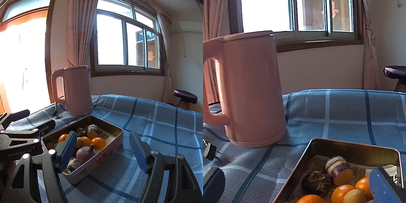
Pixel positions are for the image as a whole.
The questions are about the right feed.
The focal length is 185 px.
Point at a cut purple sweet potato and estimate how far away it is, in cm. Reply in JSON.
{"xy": [338, 168], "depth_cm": 25.5}
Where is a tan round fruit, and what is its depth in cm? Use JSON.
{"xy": [353, 200], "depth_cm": 18.1}
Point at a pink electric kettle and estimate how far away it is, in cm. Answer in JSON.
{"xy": [247, 91], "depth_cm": 33.5}
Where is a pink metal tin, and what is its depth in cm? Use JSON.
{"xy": [349, 149], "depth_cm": 29.7}
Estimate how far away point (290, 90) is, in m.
1.478
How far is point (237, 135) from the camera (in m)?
0.367
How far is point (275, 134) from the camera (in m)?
0.389
